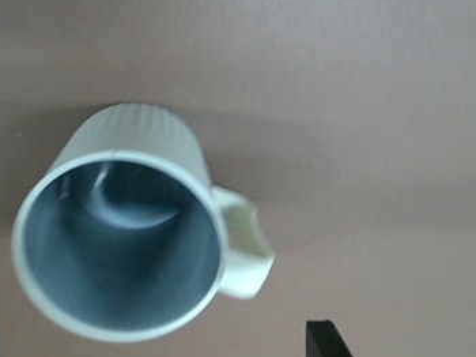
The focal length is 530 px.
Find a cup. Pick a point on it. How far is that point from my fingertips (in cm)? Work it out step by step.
Where the fingertips would meet: pixel (153, 330), depth ≈ 16.4 cm
Cup: pixel (128, 239), depth ≈ 27.6 cm
Ahead = object depth - fingertip depth = 27.6 - 16.4 = 11.2 cm
Right of the fingertips ≈ -2.1 cm
Down from the fingertips ≈ -0.7 cm
Total distance = sqrt(ahead^2 + right^2 + down^2) = sqrt(11.2^2 + (-2.1)^2 + (-0.7)^2) = 11.4 cm
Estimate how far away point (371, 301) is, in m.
0.318
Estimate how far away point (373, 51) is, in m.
0.273
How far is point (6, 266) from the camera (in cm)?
30.2
